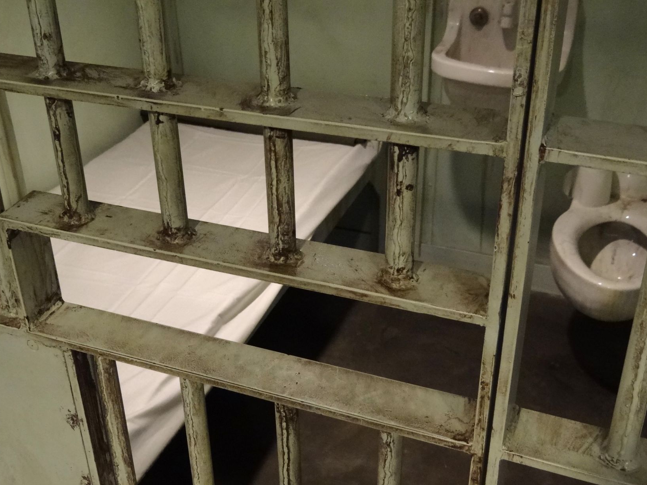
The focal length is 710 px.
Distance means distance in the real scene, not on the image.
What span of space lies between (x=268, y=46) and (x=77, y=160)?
25 centimetres

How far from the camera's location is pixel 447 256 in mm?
2862

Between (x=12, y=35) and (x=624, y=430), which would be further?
(x=12, y=35)

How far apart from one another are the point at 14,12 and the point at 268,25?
79.4 inches

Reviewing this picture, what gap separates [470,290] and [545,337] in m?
1.99

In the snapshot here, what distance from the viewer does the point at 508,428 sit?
664 mm

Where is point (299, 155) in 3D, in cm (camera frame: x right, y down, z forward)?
(-9, -32, 262)

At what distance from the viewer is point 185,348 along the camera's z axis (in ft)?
2.49

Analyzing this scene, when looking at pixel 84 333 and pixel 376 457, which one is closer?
pixel 84 333

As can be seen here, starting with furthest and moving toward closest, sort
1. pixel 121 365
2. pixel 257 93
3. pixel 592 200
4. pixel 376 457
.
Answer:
1. pixel 592 200
2. pixel 376 457
3. pixel 121 365
4. pixel 257 93

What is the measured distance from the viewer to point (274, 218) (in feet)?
2.10

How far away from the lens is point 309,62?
273 cm

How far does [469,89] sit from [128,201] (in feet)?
3.75

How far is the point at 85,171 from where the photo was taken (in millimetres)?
2650

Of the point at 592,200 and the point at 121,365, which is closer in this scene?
the point at 121,365

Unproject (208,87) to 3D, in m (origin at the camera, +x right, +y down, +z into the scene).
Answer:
(-0.10, -0.14, 0.62)

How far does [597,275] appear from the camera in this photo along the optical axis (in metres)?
2.05

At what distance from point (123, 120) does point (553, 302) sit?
1835 mm

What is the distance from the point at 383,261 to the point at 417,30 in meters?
0.21

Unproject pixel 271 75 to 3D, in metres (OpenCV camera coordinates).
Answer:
(-0.04, -0.14, 0.58)

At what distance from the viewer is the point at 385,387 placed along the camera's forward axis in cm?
71

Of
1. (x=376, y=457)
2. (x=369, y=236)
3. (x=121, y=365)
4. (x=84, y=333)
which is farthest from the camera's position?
(x=369, y=236)

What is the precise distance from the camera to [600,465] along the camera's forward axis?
0.65m
